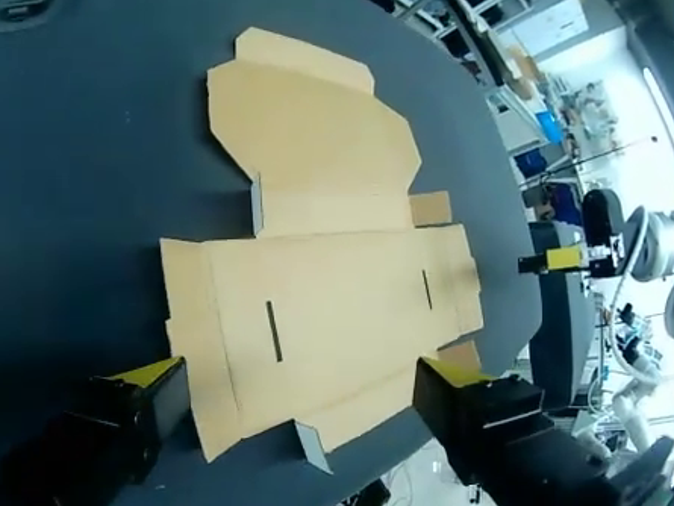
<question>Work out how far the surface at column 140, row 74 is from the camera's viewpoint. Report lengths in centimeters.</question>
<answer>19.0 centimeters.</answer>
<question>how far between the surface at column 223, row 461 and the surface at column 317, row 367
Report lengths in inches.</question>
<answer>4.1 inches.</answer>
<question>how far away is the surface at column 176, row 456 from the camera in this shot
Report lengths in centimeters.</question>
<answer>15.7 centimeters.</answer>
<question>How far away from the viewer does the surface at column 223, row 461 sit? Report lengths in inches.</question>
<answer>6.9 inches.</answer>
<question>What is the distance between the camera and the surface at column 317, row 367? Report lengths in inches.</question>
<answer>9.5 inches.</answer>
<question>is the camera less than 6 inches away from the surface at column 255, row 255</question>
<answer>No.</answer>
